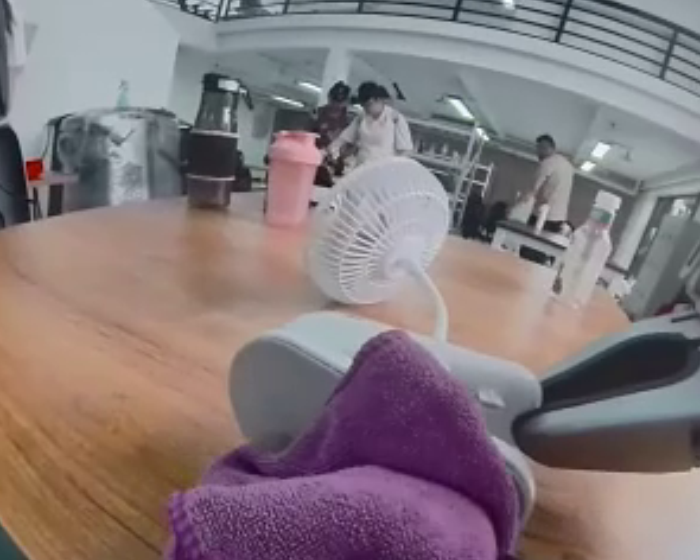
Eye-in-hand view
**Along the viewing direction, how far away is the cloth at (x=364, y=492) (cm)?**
I'd say 8.2 centimeters.

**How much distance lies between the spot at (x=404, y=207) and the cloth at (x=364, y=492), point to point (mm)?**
Just about 265 millimeters.

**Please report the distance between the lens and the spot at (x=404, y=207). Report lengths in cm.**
The camera is 31.6 centimeters from the spot at (x=404, y=207).

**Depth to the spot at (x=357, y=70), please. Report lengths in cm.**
456.2 centimeters.

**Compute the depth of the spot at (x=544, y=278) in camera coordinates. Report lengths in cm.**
Maybe 70.3 centimeters.

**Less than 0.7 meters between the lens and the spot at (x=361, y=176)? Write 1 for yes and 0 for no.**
1

